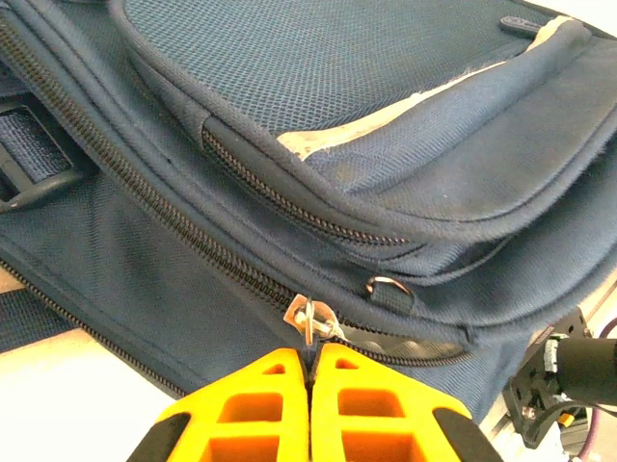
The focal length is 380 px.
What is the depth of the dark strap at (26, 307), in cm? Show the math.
Real span ~ 2.3 cm
Edges: (20, 290), (37, 340)
Span in the image = sqrt((37 - 20)**2 + (340 - 290)**2) = 53 px
Depth = focal length * real span / span in the image = 380 * 2.3 / 53 = 16.5 cm
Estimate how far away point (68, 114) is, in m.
0.112
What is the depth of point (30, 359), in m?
0.162
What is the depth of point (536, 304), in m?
0.116
